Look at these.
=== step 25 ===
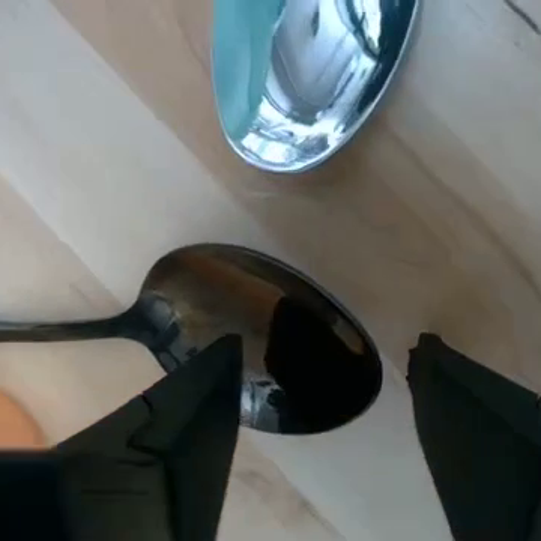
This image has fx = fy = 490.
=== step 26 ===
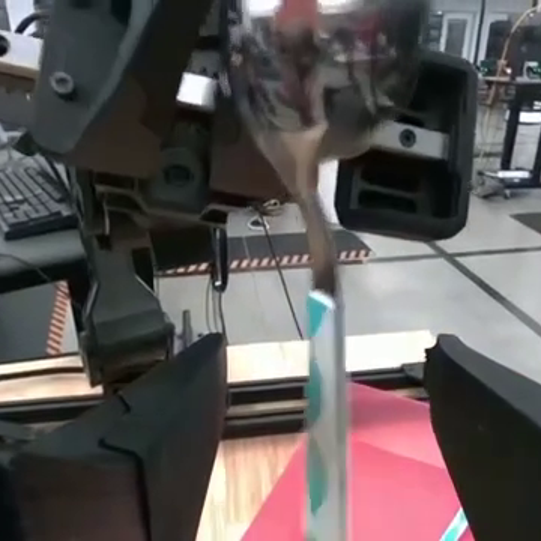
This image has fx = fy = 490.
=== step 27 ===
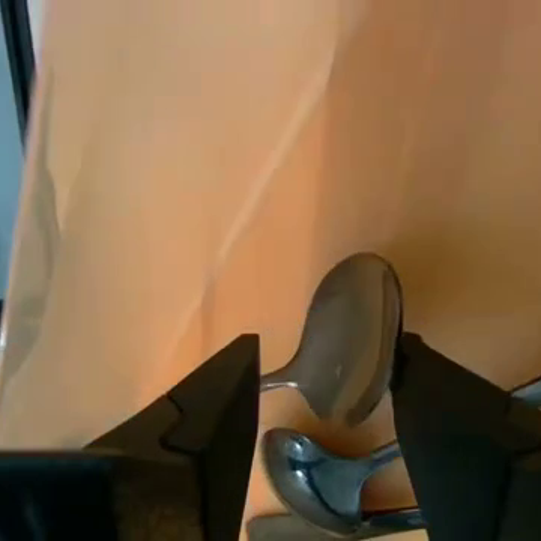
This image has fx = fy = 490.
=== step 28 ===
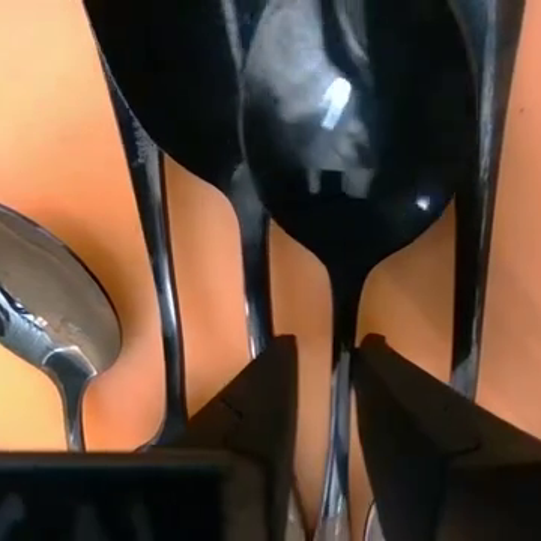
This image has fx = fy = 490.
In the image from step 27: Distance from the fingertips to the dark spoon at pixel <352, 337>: 1 centimeter.
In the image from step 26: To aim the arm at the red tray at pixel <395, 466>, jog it 11 centimeters right and 30 centimeters down.
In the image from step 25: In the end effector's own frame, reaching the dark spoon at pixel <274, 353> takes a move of 1 centimeter left, 0 centimeters up and 0 centimeters back.
